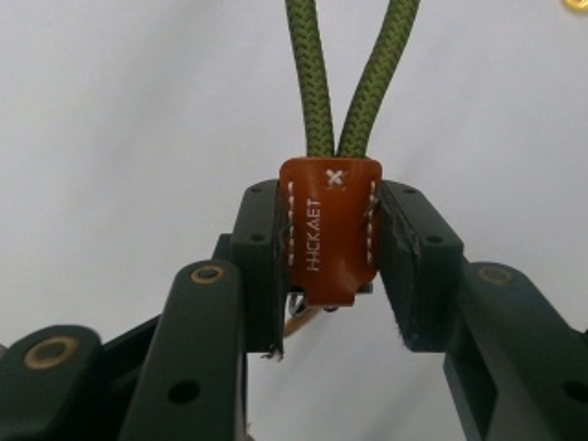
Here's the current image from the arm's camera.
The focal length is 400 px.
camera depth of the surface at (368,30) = 22 cm
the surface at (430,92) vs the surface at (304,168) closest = The surface at (304,168)
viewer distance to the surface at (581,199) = 21 cm
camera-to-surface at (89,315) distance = 22 cm
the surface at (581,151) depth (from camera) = 21 cm
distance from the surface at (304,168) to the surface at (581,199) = 19 cm
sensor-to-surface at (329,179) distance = 10 cm
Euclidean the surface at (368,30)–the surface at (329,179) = 16 cm
